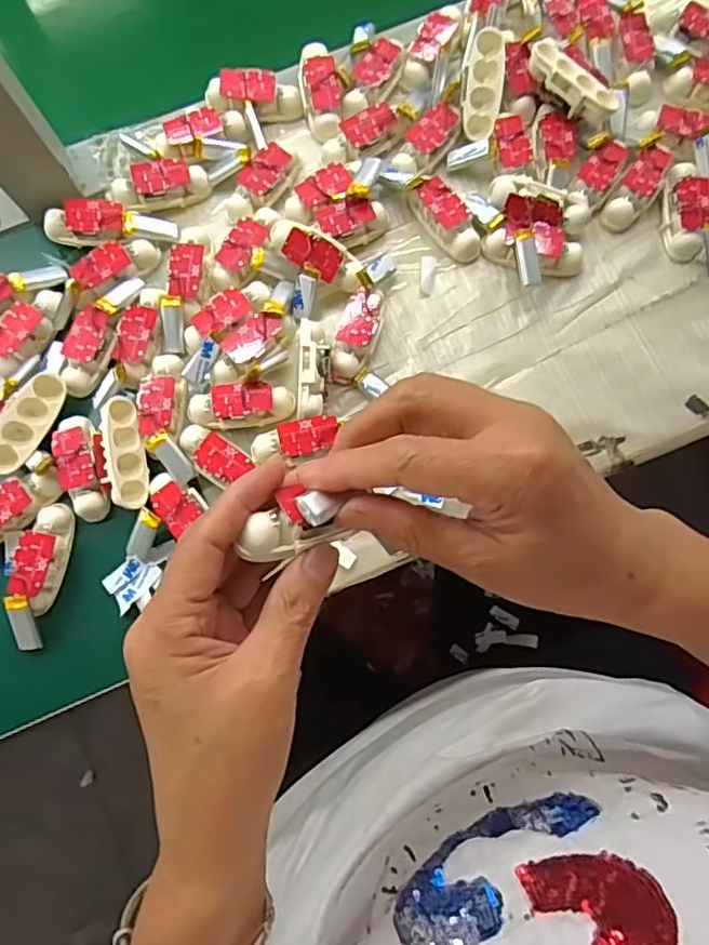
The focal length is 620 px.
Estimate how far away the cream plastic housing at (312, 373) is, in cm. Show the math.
Edges: (312, 321), (312, 415)
Actual span ≈ 5.7 cm
Span in pixels = 415 − 321 = 94 px
Depth = focal length × actual span / span in pixels = 620 × 5.7 / 94 = 37.6 cm
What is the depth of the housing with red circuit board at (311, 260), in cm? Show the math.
Edges: (270, 230), (359, 278)
Actual span ≈ 6.2 cm
Span in pixels = √((359 − 270)² + (278 − 230)²) = 101 px
Depth = focal length × actual span / span in pixels = 620 × 6.2 / 101 = 38.1 cm
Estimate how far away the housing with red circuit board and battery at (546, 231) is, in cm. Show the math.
Edges: (488, 198), (590, 215)
Actual span ≈ 6.5 cm
Span in pixels = √((590 − 488)² + (215 − 198)²) = 103 px
Depth = focal length × actual span / span in pixels = 620 × 6.5 / 103 = 39.1 cm
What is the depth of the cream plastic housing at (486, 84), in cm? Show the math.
Edges: (490, 26), (477, 141)
Actual span ≈ 7.5 cm
Span in pixels = √((490 − 477)² + (141 − 26)²) = 116 px
Depth = focal length × actual span / span in pixels = 620 × 7.5 / 116 = 40.1 cm
